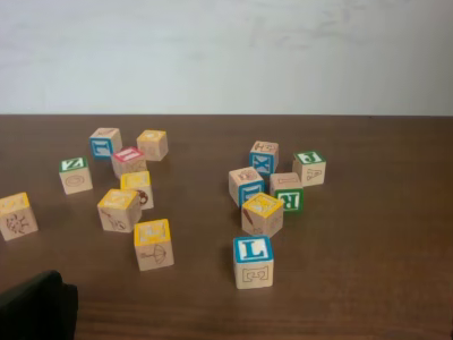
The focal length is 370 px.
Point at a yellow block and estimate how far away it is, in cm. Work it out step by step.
Location: (152, 232)
Opposite edges: (135, 235), (169, 230)
Span in pixels = √((169 − 135)² + (235 − 230)²) = 34 px
Real span ≈ 3.0 cm
Distance = focal length × real span / span in pixels = 370 × 3.0 / 34 = 32.6 cm
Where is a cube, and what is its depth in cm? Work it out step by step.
Location: (11, 209)
Opposite edges: (8, 197), (21, 236)
Span in pixels = √((21 − 8)² + (236 − 197)²) = 41 px
Real span ≈ 4.1 cm
Distance = focal length × real span / span in pixels = 370 × 4.1 / 41 = 37.0 cm
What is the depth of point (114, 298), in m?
0.30
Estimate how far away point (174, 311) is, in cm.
29.1
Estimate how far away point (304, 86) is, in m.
0.61
